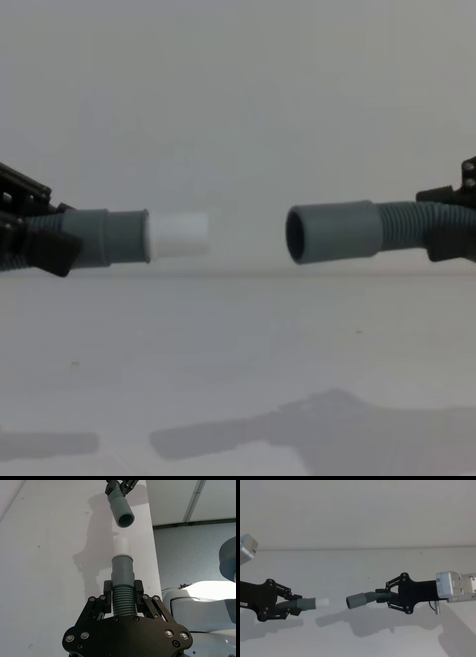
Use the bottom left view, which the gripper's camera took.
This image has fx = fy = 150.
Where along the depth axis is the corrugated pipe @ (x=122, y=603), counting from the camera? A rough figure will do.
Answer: 6 in
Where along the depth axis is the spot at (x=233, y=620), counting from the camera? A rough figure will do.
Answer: 23 in
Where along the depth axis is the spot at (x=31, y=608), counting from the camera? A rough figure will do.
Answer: 11 in
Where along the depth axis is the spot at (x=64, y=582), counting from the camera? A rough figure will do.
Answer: 13 in
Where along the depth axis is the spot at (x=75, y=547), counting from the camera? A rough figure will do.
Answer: 15 in
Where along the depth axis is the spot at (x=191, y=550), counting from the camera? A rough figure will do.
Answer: 56 in
